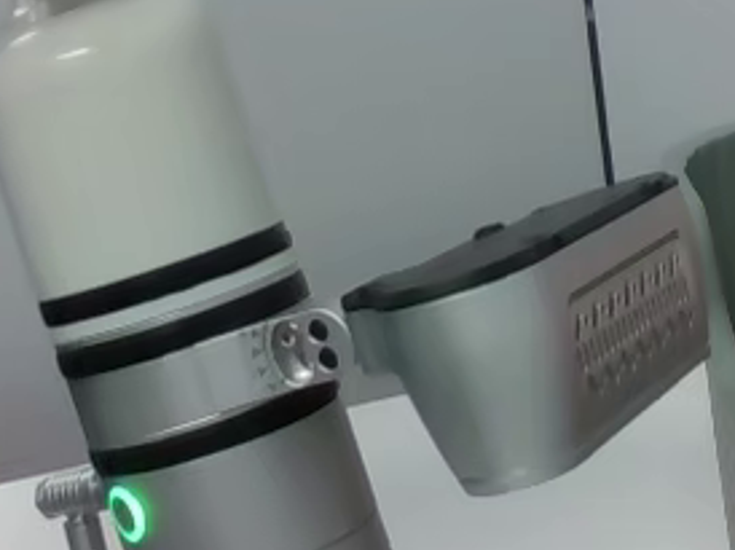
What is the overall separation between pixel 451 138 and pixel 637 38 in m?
0.115

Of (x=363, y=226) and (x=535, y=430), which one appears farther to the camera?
(x=363, y=226)

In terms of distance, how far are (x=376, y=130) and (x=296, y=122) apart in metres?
0.045

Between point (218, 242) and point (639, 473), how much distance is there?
15.97 inches

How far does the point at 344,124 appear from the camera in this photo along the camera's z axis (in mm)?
903

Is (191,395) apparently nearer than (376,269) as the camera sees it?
Yes

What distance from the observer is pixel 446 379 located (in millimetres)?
357

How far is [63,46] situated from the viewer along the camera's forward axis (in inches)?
14.24

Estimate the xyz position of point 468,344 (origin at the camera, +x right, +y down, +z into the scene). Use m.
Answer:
(0.022, 0.015, 0.352)

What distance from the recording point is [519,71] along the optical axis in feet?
2.938

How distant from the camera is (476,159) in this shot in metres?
0.915

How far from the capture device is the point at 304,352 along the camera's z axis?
36.5cm

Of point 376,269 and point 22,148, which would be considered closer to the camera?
point 22,148

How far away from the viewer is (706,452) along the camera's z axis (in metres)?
0.736

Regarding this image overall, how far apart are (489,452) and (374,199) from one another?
1.870 ft

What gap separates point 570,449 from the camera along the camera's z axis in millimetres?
358

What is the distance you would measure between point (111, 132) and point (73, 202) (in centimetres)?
1.8

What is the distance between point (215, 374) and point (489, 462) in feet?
0.207

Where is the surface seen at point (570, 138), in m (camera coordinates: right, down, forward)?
(0.114, -0.077, 0.912)

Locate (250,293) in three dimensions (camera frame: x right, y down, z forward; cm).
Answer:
(-2.6, 0.4, 36.3)

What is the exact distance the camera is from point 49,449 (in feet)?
3.172
